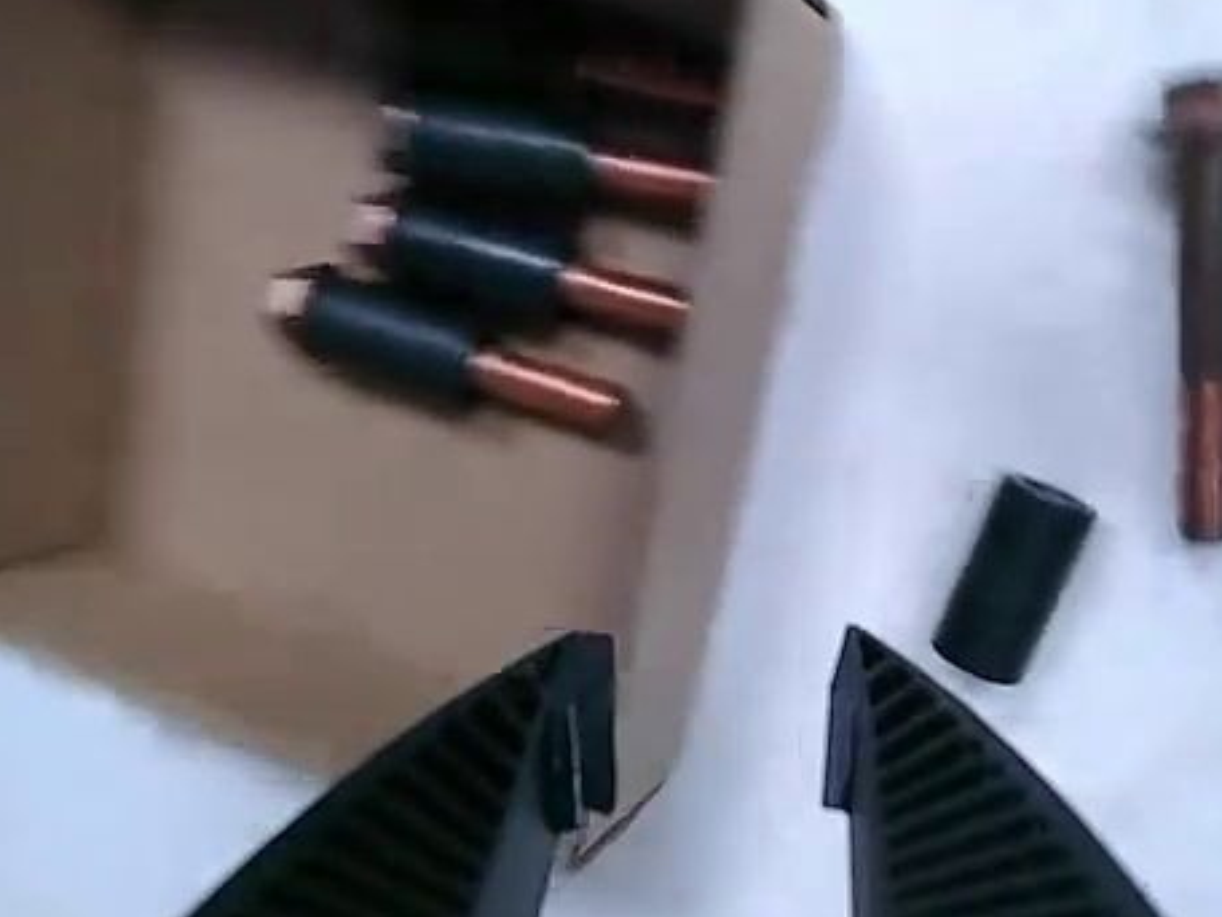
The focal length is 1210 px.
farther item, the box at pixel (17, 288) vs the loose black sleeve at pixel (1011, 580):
box
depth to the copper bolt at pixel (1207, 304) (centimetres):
19.9
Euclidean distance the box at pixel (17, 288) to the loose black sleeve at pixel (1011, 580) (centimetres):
20.5
